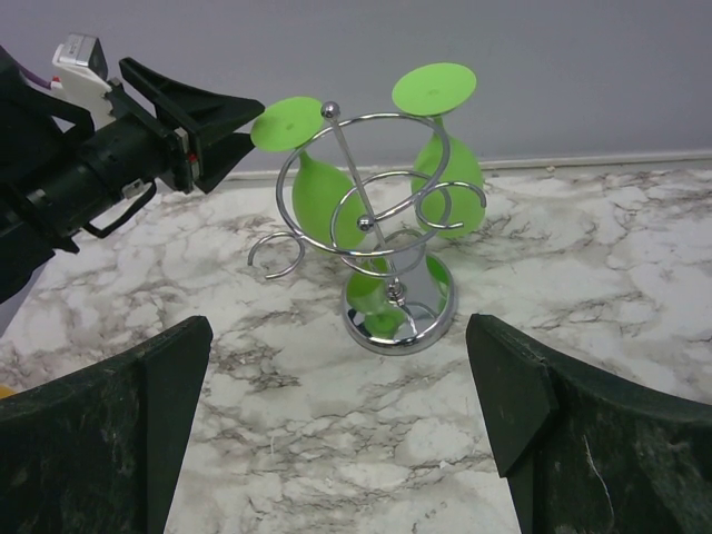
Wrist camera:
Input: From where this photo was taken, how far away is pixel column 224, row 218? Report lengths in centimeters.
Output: 73 centimeters
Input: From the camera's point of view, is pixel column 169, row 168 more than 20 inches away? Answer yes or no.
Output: no
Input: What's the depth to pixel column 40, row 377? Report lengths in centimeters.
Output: 64 centimeters
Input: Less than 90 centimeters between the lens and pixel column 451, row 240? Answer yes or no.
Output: yes
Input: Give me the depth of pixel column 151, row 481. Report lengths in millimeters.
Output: 104 millimeters
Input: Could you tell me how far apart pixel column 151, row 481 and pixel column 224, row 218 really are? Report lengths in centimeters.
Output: 66 centimeters
